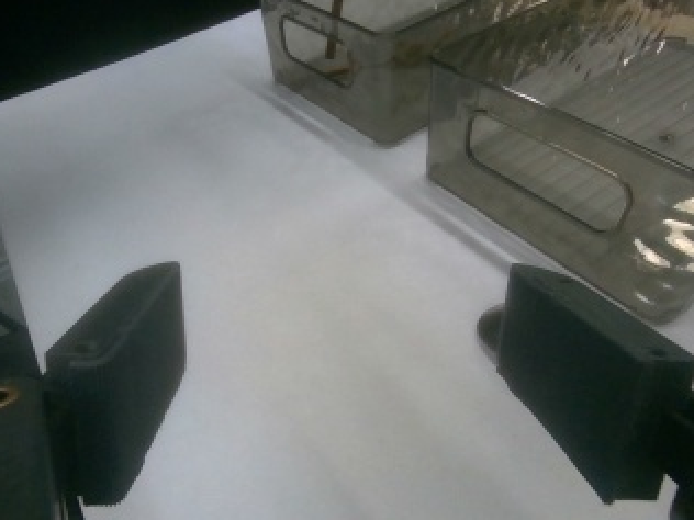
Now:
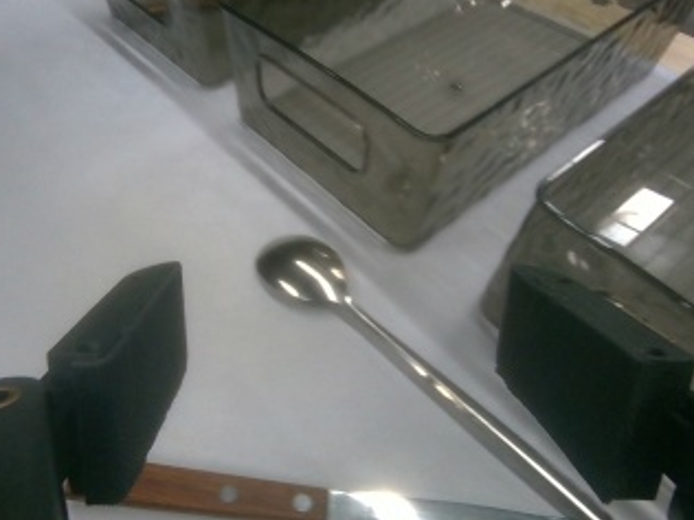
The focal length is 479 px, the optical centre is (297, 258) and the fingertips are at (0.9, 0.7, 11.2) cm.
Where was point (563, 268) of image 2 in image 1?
out of view
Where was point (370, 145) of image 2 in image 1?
[632, 203]
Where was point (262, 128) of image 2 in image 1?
[456, 185]
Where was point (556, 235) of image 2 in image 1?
out of view
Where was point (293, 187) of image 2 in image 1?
[500, 249]
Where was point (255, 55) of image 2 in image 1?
[468, 110]
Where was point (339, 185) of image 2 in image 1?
[560, 247]
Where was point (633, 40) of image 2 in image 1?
out of view
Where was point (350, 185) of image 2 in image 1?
[577, 247]
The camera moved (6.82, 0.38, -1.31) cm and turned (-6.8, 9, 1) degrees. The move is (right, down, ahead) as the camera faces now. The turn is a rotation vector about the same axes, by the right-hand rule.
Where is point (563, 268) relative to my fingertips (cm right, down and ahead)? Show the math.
In image 1: out of view, so can't triangulate
Depth by eye ≈ 16.6 cm
Right of the camera = (x − centre x) × depth / focal length = (563 − 297) × 16.6 / 479 = 9.2 cm
Down from the camera = (y − centre y) × depth / focal length = (268 − 258) × 16.6 / 479 = 0.3 cm
From the fingertips = (right, down, depth) − fingertips = (9.2, 0.3, 16.6) − (0.9, 0.7, 11.2) = (8.3, -0.4, 5.4) cm
Between the fingers? no
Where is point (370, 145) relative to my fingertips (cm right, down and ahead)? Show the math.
In image 1: (632, 203)
Lens distortion: small
Corrected for the turn = (632, 203) rotated by (6.8, -9, -1) degrees = (534, 147)
Parallax in x = 534 − 370 = 164 px
Pixels from centre = 534 − 297 = 237 px
Depth = (focal length × move right − pixels from centre × move ahead) / parallax = (479 × 6.82 − 237 × (-1.31)) / 164 = (3266.78 − (-310.47)) / 164 = 3577.25 / 164 = 21.8 cm
Right of the camera = (x − centre x) × depth / focal length = (370 − 297) × 21.8 / 479 = 3.3 cm
Down from the camera = (y − centre y) × depth / focal length = (145 − 258) × 21.8 / 479 = -5.1 cm
From the fingertips = (right, down, depth) − fingertips = (3.3, -5.1, 21.8) − (0.9, 0.7, 11.2) = (2.4, -5.8, 10.6) cm
Between the fingers? no
